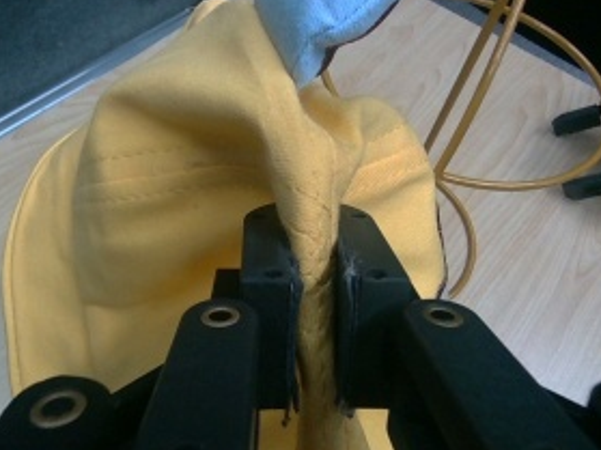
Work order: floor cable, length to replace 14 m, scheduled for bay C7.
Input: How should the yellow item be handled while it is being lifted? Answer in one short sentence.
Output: Grip a thick fold firmly and lift slowly so it doesn't slip or snag.
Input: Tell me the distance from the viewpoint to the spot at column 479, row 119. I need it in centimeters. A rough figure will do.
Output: approximately 50 centimetres
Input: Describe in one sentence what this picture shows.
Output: A black two-jawed gripper pinches a fold of stitched yellow fabric, with a piece of blue fabric above it and a tan cable looped on a pale wood-look floor.
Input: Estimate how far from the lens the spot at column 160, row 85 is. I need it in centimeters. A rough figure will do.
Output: approximately 12 centimetres
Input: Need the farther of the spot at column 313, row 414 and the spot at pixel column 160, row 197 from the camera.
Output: the spot at pixel column 160, row 197
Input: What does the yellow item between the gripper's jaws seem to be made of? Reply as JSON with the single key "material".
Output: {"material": "fabric"}
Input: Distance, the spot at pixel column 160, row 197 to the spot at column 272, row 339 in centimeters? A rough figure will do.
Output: approximately 8 centimetres
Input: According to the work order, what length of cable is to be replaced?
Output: 14 m
